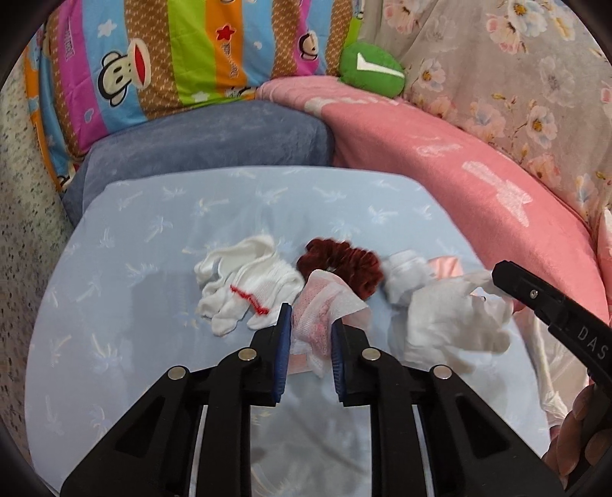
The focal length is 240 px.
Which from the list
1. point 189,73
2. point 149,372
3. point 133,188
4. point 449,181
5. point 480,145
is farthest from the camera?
point 480,145

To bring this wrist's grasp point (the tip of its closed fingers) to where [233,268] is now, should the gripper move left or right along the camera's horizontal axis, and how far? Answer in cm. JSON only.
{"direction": "left", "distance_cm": 6.8}

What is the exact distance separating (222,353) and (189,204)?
0.224 meters

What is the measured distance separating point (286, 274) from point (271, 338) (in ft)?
0.456

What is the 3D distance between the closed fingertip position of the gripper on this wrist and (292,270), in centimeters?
10.7

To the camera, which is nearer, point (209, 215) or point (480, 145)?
point (209, 215)

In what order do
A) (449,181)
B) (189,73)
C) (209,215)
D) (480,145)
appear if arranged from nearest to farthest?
(209,215) → (449,181) → (189,73) → (480,145)

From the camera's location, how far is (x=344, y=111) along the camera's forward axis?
1.970 feet

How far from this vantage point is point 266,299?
0.682 feet

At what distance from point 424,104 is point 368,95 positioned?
36.1cm

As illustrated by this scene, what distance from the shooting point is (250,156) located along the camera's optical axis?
54.1 cm

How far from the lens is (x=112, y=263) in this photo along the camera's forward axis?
0.721 ft

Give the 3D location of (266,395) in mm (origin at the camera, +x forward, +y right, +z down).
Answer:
(64, -14, 46)

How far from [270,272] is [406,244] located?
192mm

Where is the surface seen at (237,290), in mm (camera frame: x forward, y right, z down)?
(193, -63, 35)

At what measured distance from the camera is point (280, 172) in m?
0.385

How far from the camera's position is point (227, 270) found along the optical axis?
20.0 centimetres

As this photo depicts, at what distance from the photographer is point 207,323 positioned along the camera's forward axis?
0.196 metres

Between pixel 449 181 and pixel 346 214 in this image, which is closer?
pixel 346 214

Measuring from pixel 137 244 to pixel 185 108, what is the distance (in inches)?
26.39

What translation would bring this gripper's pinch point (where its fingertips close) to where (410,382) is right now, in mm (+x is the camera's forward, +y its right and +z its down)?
(-66, 34, 10)

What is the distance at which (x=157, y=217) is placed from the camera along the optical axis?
0.283 metres

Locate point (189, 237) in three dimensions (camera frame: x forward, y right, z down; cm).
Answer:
(26.4, -15.1, -1.5)

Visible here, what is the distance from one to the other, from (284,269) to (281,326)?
13.4 centimetres

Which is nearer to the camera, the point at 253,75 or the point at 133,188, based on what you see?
the point at 133,188

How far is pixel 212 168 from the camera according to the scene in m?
0.473

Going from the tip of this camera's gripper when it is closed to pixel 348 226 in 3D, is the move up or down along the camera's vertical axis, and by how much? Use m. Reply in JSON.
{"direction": "up", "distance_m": 0.066}
